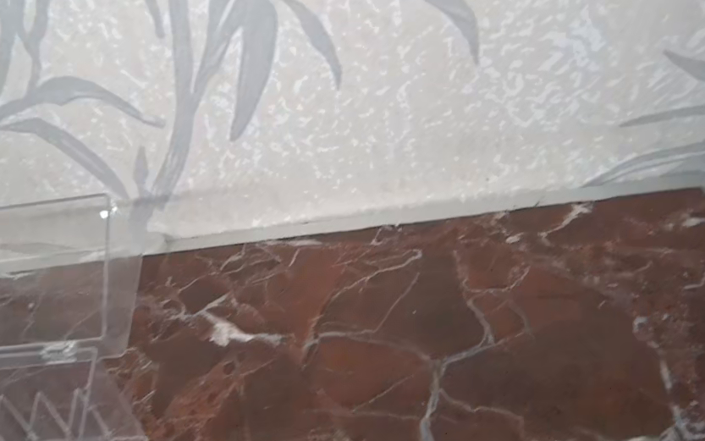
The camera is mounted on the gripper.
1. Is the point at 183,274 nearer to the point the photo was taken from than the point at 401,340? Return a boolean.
false
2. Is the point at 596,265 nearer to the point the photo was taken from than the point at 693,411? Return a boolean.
false
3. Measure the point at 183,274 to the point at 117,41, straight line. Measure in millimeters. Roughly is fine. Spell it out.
two hundred fifteen millimetres
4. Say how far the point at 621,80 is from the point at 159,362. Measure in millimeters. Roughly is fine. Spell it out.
four hundred seventy-one millimetres
